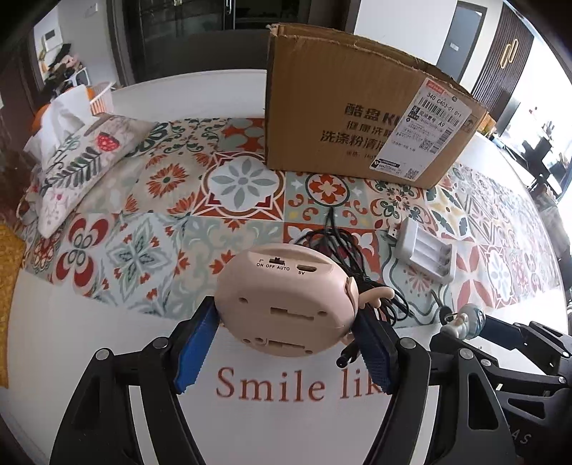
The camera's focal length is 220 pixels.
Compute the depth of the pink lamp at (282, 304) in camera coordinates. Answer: ~3.4 inches
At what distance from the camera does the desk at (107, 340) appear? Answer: ~5.3 inches
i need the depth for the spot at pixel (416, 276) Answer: ~7.5 inches
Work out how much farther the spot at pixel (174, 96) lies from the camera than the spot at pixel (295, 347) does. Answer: ~9.7 inches
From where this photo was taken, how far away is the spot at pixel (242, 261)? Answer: ~3.5 inches
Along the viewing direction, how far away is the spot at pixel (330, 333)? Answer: ~3.5 inches
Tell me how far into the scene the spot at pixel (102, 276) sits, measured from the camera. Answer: ~6.4 inches
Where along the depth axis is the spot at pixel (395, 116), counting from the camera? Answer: ~6.4 inches
